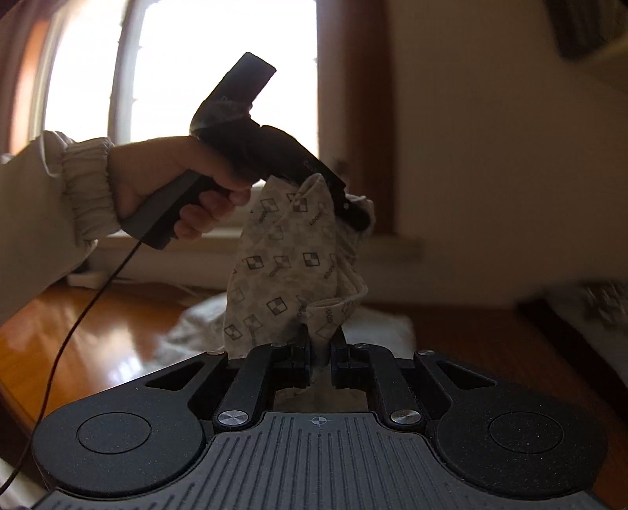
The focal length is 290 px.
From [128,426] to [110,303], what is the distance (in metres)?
0.604

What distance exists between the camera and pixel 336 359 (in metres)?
0.095

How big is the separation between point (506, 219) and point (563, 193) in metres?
0.138

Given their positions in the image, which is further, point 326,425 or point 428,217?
point 428,217

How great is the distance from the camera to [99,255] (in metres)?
0.578

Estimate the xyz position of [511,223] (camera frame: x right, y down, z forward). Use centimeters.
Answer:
(33.8, -7.4, 43.2)

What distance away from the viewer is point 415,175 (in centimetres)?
45.8

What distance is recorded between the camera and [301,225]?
136 millimetres

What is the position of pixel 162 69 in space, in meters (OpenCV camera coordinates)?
(-0.425, -0.536, 0.585)

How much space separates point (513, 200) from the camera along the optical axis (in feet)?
1.384

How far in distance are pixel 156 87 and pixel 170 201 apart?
665 mm

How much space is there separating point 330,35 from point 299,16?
0.151 m

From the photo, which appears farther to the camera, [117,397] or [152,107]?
[152,107]

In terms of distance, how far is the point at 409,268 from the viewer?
1.590 ft

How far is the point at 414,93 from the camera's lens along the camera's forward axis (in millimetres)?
431

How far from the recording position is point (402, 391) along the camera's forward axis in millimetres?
68

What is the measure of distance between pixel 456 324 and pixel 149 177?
1.439 feet

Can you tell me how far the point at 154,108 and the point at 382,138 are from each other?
603mm

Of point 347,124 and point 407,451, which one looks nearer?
point 407,451

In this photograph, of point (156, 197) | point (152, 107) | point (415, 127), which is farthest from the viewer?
point (152, 107)

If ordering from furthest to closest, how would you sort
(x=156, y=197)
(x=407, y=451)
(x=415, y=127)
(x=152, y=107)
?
(x=152, y=107)
(x=415, y=127)
(x=156, y=197)
(x=407, y=451)

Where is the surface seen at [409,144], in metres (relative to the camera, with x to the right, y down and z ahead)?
(0.154, -0.204, 0.451)

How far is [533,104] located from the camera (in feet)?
1.214
